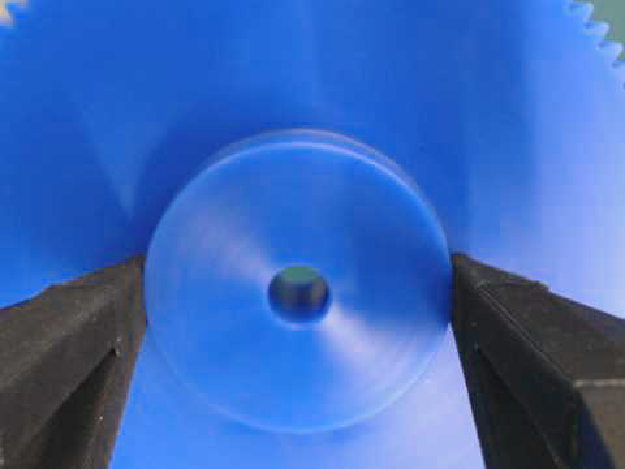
estimated 3D distance, pixel <503, 422> to pixel <587, 344>: 3.0 centimetres.
estimated 3D distance, pixel <107, 300> to pixel <602, 332>: 7.9 centimetres.
estimated 3D distance, pixel <20, 339> to pixel <508, 332>: 7.0 centimetres.
distance camera to pixel <20, 339>: 11.5 centimetres.
pixel <587, 344> distance from viewpoint: 10.9 centimetres.
